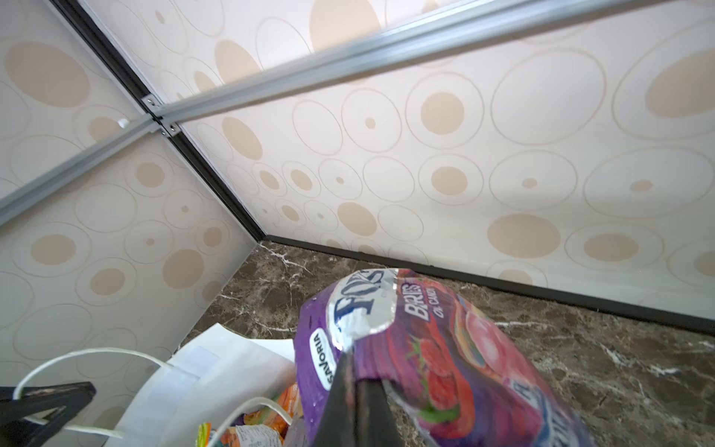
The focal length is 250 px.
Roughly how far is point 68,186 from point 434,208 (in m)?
0.740

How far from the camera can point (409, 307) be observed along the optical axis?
0.110 m

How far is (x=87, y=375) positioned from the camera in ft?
1.836

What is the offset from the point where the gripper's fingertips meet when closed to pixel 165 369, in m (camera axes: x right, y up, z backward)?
(-0.221, -0.108, -0.193)

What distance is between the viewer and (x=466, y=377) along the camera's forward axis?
91 millimetres

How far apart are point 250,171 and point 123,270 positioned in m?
0.369

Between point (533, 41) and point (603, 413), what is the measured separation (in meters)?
0.442

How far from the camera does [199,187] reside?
0.727 m

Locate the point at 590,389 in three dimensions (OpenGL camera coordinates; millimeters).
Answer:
(328, -219, -350)

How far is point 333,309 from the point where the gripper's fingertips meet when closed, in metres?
0.023

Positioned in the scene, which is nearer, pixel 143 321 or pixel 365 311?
pixel 365 311

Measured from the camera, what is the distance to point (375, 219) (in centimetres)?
57.6

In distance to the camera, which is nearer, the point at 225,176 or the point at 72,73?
the point at 72,73

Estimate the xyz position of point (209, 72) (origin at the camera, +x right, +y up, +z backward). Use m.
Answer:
(-0.274, 0.262, -0.467)

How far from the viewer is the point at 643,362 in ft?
1.149

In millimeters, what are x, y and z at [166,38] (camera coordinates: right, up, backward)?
(-346, 312, -455)

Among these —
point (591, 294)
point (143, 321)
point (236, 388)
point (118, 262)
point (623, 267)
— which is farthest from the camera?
point (143, 321)

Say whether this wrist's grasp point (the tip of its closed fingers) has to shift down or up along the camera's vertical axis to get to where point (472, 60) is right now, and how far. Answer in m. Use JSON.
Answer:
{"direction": "up", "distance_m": 0.224}

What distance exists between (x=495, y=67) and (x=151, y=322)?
2.908ft

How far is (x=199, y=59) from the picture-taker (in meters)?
0.457

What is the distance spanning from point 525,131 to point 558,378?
338mm

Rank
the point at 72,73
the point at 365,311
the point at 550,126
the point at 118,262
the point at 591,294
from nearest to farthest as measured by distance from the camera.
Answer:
1. the point at 365,311
2. the point at 550,126
3. the point at 591,294
4. the point at 72,73
5. the point at 118,262

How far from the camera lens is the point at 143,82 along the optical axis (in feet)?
1.881

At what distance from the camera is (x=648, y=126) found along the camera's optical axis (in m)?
0.261

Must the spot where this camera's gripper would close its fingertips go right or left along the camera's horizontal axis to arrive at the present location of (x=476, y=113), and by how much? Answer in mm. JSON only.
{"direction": "right", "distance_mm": 156}

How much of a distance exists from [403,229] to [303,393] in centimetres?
47.7
